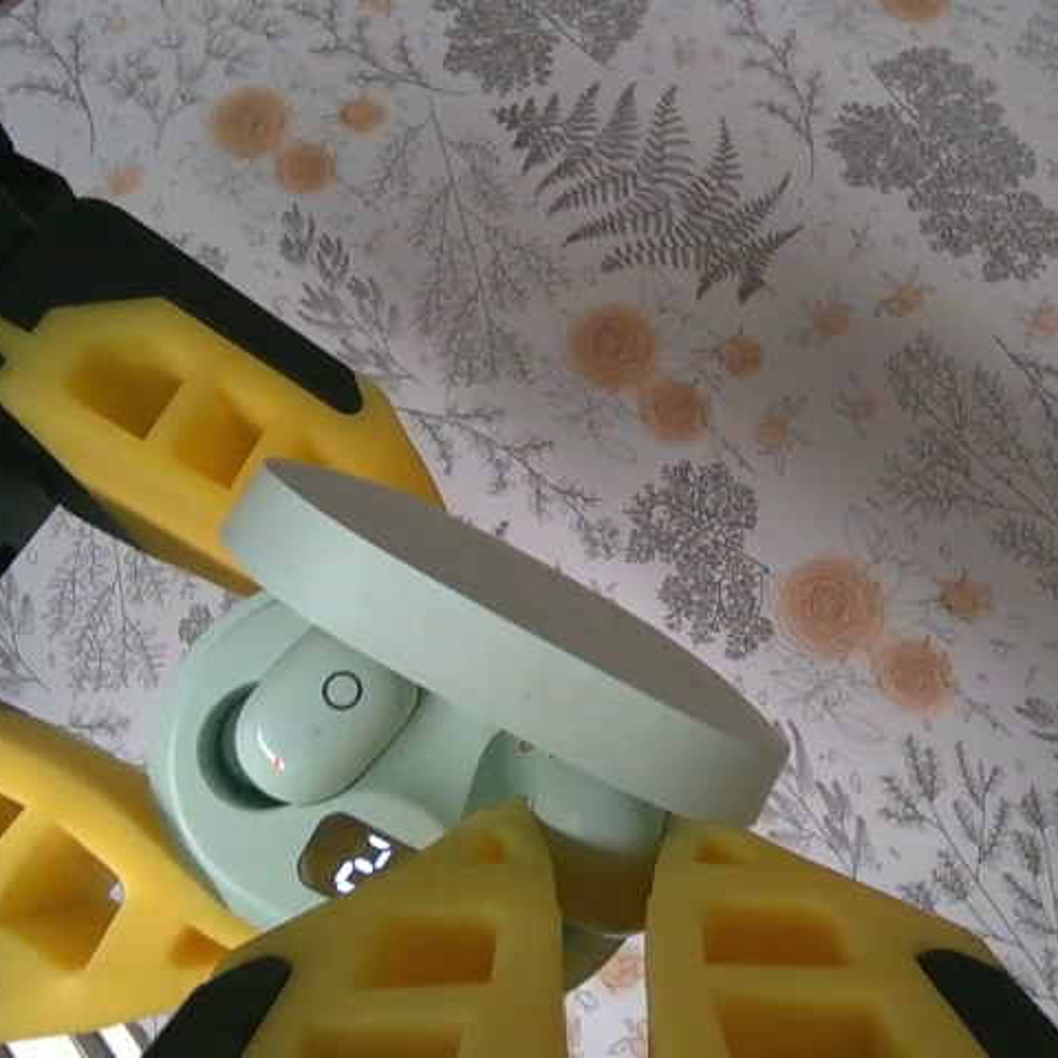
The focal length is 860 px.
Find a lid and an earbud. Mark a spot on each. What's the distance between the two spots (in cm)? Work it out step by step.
Lid: pixel (419, 589), depth ≈ 6.7 cm
Earbud: pixel (327, 710), depth ≈ 9.0 cm
Offset across the image ≈ 2.0 cm
Depth offset = 9.0 − 6.7 = 2.3 cm
Distance = √(offset across the image² + depth offset²) = √(2.0² + 2.3²) = 3.0 cm
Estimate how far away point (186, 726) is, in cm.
9.2
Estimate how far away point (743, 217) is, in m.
0.399
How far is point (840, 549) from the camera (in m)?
0.359
